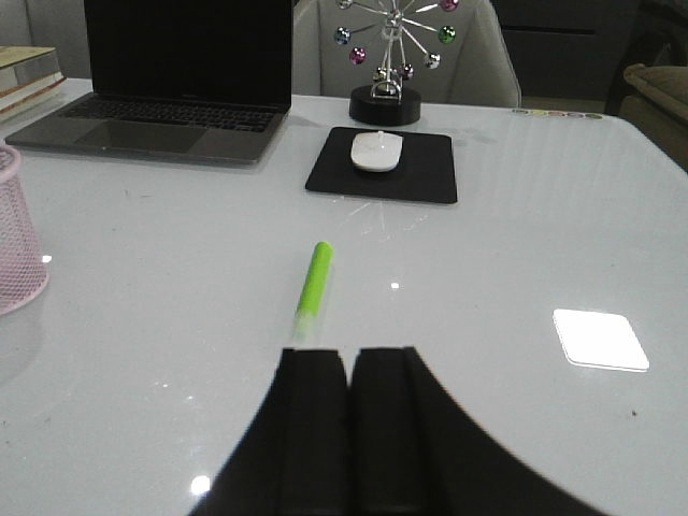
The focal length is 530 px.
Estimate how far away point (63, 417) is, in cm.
30.7
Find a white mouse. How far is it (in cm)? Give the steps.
Position in the image: (376, 151)
Edges: (350, 151), (400, 151)
Size in the image = 400 - 350 = 50 px
Actual size: about 5.7 cm
Depth = focal length * actual size / size in the image = 530 * 5.7 / 50 = 60.4 cm
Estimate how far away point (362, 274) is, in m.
0.441
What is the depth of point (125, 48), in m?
0.778
